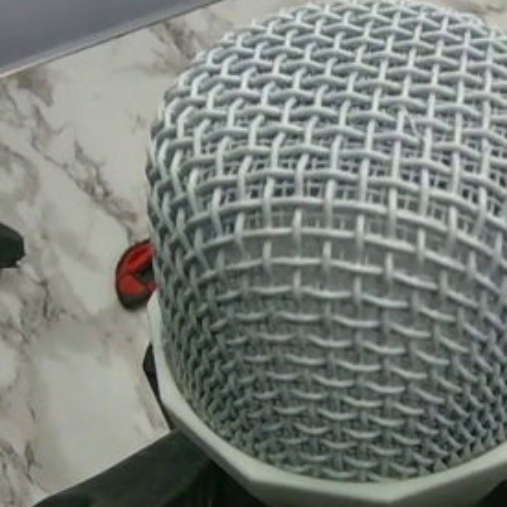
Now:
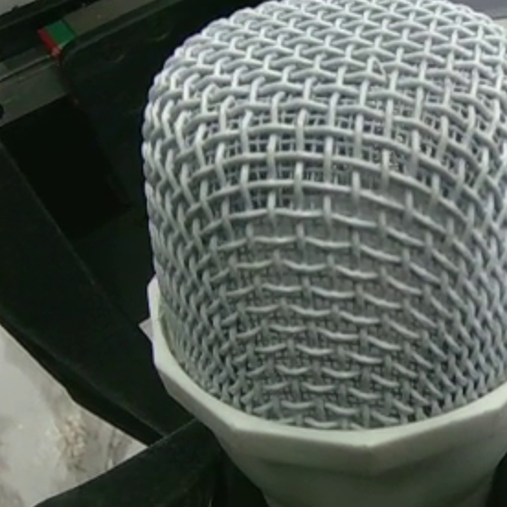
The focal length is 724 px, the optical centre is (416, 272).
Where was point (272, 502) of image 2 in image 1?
on the gripper
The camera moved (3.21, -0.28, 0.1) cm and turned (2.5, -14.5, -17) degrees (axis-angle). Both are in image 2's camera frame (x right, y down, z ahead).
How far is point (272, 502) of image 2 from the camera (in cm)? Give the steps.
Same point in image 1: it moves with the camera, so can't triangulate
Depth ≈ 9.1 cm
